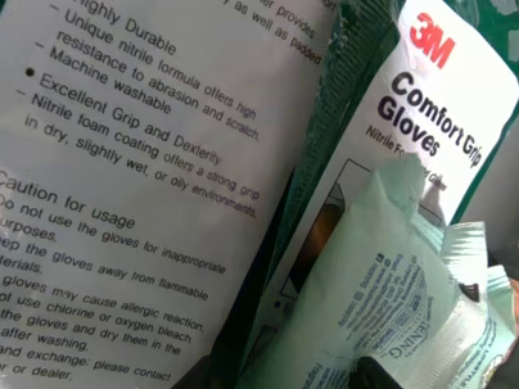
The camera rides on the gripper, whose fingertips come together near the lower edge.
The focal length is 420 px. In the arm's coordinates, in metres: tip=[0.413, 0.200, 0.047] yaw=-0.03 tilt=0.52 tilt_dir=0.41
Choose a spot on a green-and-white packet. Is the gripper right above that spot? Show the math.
Green-and-white packet: at (422, 275)
Going straight down, the gripper lands at: (279, 379)
Offset right in the picture: about 0.027 m
Offset up in the picture: about 0.025 m
Picture right, in the arm's axes = (cos(yaw), sin(yaw)) = (cos(-0.03), sin(-0.03)) = (1.000, -0.030)
Picture up, in the arm's axes = (-sin(yaw), cos(yaw)) = (0.030, 1.000)
Move = offset right * picture right + offset up * picture up = 0.027 * (1.000, -0.030) + 0.025 * (0.030, 1.000) = (0.028, 0.024) m
New position = tip + move = (0.413, 0.200) + (0.028, 0.024) = (0.441, 0.224) m
Length of the move = sqrt(0.028^2 + 0.024^2) = 0.037 m
Lined up (within 0.02 m)? 0.037 >= 0.02, so no
